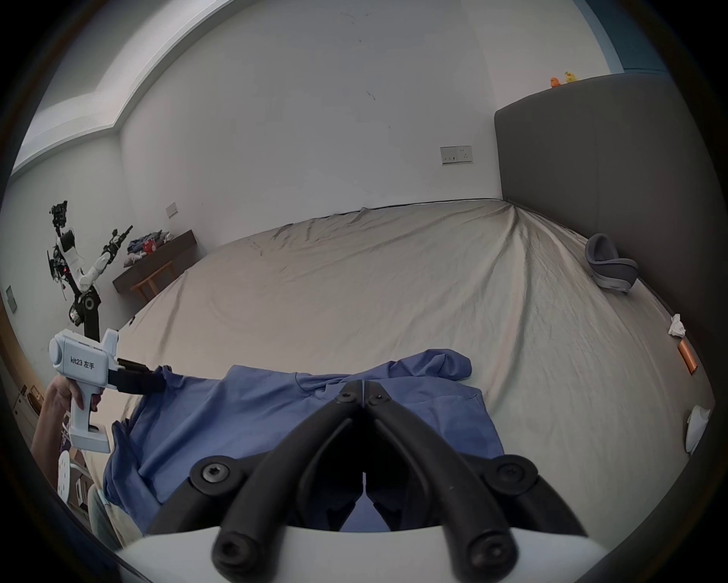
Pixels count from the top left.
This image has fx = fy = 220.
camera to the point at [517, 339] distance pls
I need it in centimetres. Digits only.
24.2
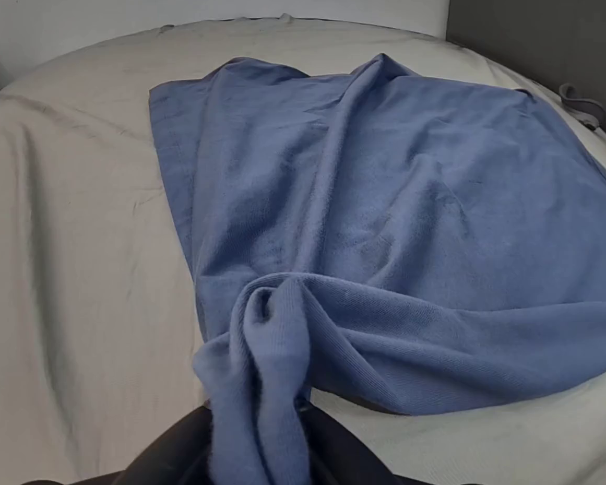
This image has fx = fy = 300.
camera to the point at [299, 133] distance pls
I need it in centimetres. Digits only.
24.1
